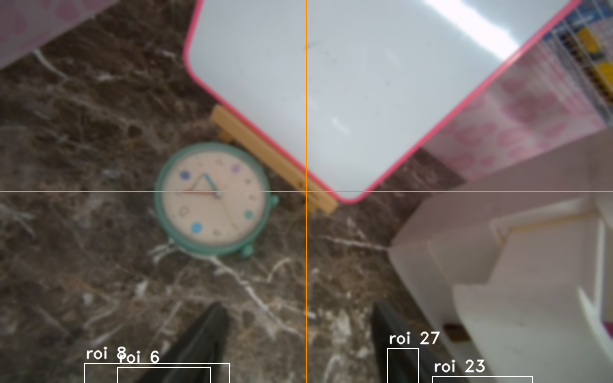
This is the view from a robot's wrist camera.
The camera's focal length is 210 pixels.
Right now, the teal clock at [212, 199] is 18.3 centimeters from the gripper tips.
